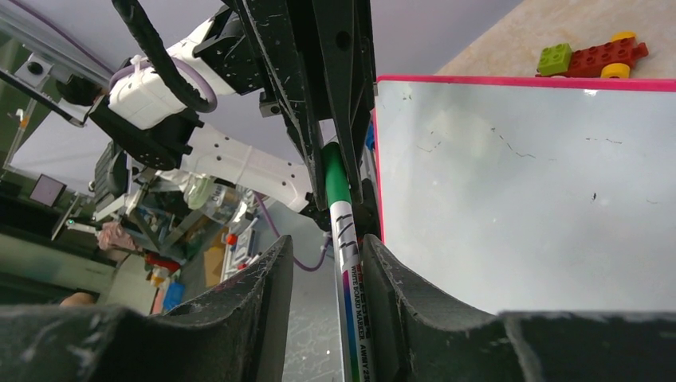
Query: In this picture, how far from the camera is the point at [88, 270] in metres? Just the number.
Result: 4.349
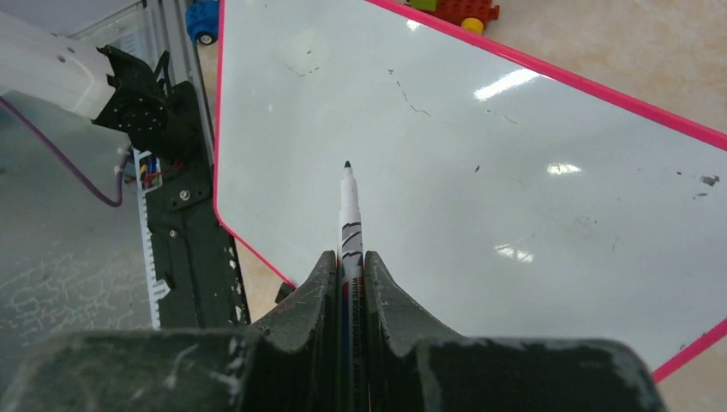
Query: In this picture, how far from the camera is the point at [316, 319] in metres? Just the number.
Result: 0.079
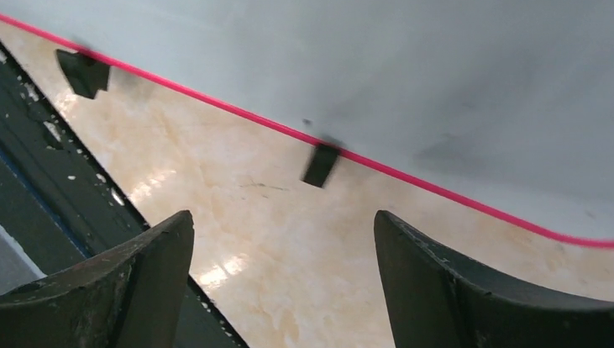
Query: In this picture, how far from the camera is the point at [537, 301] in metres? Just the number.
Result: 0.066
